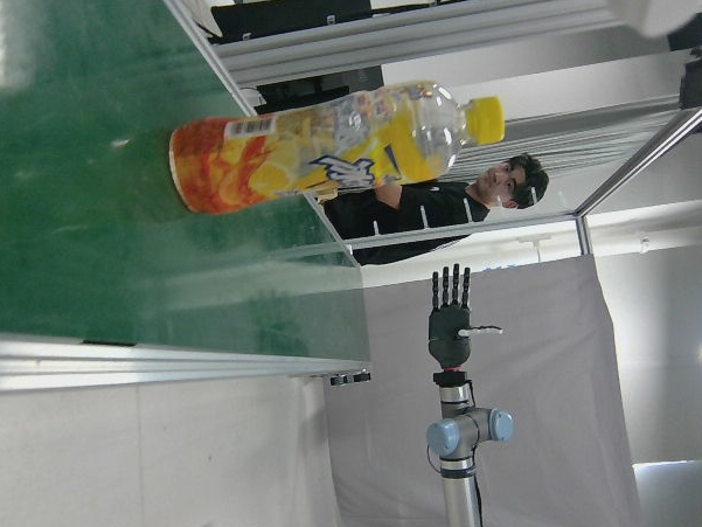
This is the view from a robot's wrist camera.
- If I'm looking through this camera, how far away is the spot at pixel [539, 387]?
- 168.9 cm
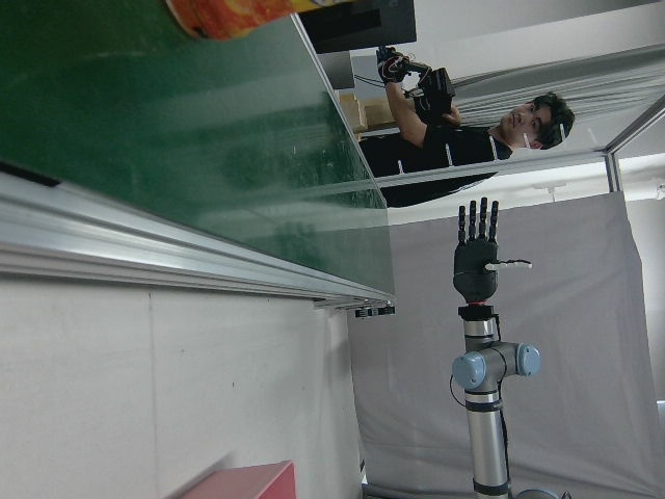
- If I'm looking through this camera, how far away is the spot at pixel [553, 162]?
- 156.9 cm
